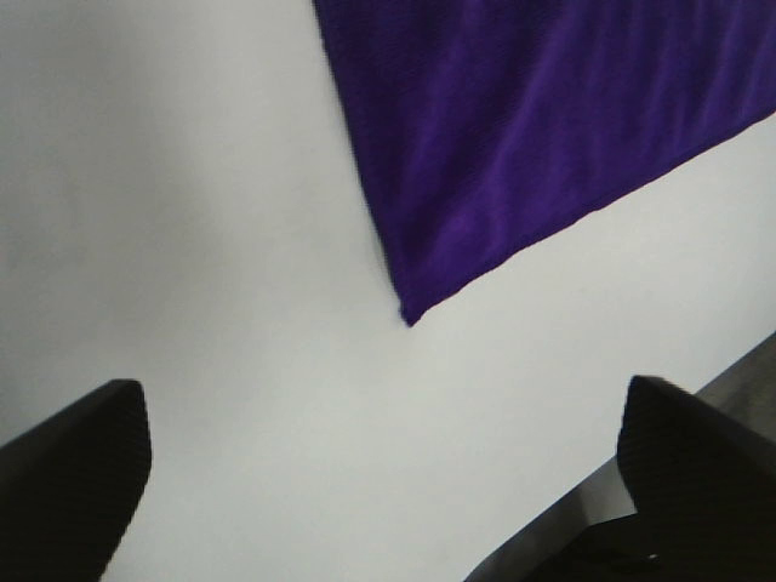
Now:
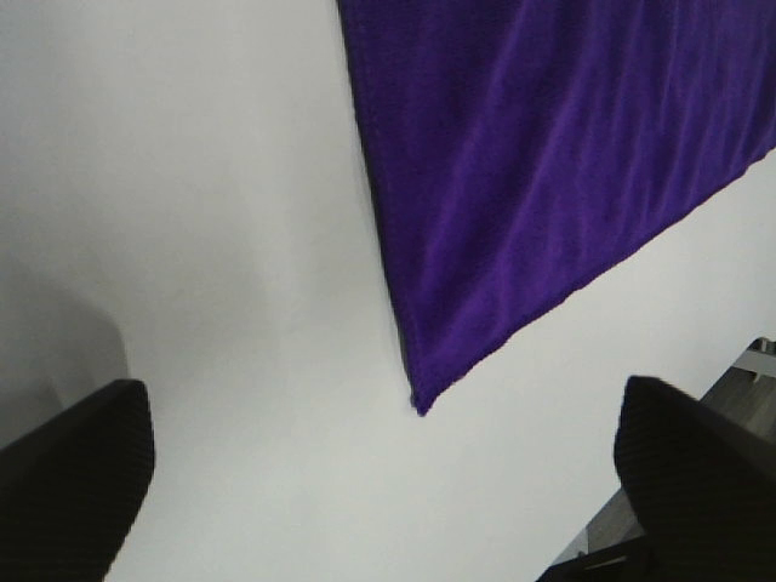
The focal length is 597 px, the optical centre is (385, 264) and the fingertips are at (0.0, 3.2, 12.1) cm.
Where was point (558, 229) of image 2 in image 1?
[563, 148]
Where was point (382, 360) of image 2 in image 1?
[367, 274]
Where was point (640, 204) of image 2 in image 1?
[672, 121]
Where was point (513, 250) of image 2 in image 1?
[507, 169]
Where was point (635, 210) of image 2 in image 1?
[666, 127]
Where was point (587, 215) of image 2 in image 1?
[600, 133]
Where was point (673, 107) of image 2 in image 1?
[712, 15]
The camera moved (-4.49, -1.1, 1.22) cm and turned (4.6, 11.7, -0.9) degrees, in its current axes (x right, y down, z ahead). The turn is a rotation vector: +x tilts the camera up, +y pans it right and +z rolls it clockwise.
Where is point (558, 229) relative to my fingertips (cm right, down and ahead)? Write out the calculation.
Match in image 1: (563, 148)
Lens distortion: small
Corrected for the turn = (563, 148) rotated by (-4.6, -11.7, 0.9) degrees = (436, 202)
Shift in x = 436 - 558 = -122 px
Pixels from centre = 436 - 385 = 51 px
Depth = (focal length * move right - pixels from centre * move ahead) / shift = (597 * (-4.49) - 51 * 1.22) / (-122) = (-2680.53 - 62.22) / (-122) = -2742.75 / (-122) = 22.5 cm
Right of the camera = (x - centre x) * depth / focal length = (558 - 385) * 22.5 / 597 = 6.5 cm
Down from the camera = (y - centre y) * depth / focal length = (229 - 264) * 22.5 / 597 = -1.3 cm
Offset = (right, down, depth) - fingertips = (6.5, -1.3, 22.5) - (0.0, 3.2, 12.1) = (6.5, -4.5, 10.4) cm
Is that point where the fingertips would close? no
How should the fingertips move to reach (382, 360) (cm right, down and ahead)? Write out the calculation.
Match in image 1: (367, 274)
Lens distortion: small
Corrected for the turn = (367, 274) rotated by (-4.6, -11.7, 0.9) degrees = (241, 322)
Shift in x = 241 - 382 = -141 px
Pixels from centre = 241 - 385 = -144 px
Depth = (focal length * move right - pixels from centre * move ahead) / shift = (597 * (-4.49) - (-144) * 1.22) / (-141) = (-2680.53 - (-175.68)) / (-141) = -2504.85 / (-141) = 17.8 cm
Right of the camera = (x - centre x) * depth / focal length = (382 - 385) * 17.8 / 597 = -0.1 cm
Down from the camera = (y - centre y) * depth / focal length = (360 - 264) * 17.8 / 597 = 2.9 cm
Offset = (right, down, depth) - fingertips = (-0.1, 2.9, 17.8) - (0.0, 3.2, 12.1) = (-0.1, -0.3, 5.7) cm
Is that point where the fingertips would close? no
